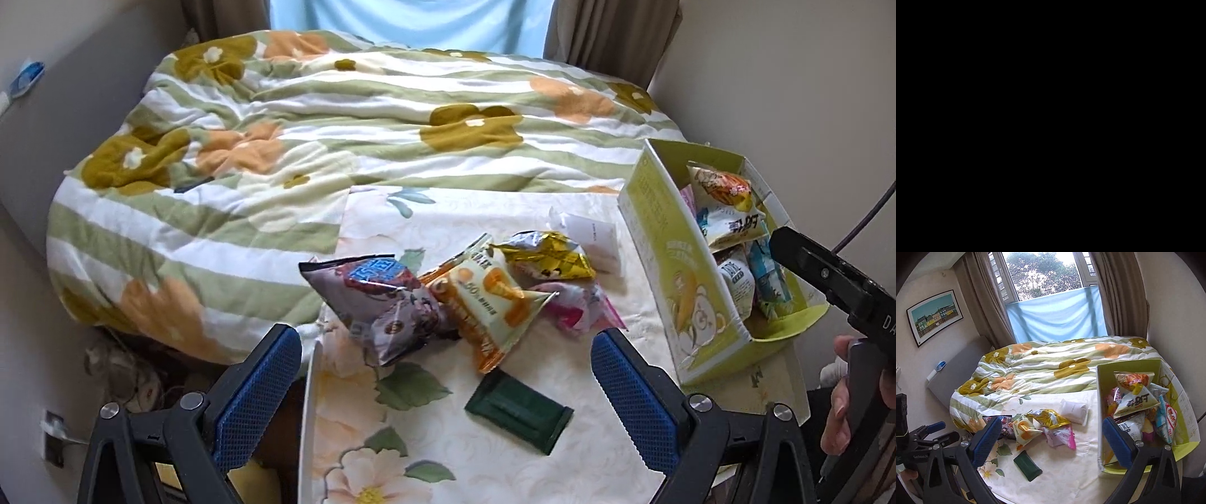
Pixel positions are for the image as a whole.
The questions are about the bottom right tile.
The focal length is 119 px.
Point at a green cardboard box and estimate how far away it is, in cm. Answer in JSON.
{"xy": [1128, 364], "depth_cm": 30.9}
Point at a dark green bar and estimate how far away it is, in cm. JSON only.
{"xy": [1027, 466], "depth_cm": 27.2}
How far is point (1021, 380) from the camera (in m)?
0.919
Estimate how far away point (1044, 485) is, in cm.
22.2
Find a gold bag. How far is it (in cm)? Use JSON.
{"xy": [1049, 418], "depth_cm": 31.6}
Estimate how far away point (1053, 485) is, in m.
0.219
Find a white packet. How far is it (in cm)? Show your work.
Position in the image: (1073, 408)
Edges: (1059, 408), (1088, 415)
Apparent size = √((1088 − 1059)² + (415 − 408)²) = 30 px
Real size ≈ 9.4 cm
Distance = focal length × real size / apparent size = 119 × 9.4 / 30 = 37.3 cm
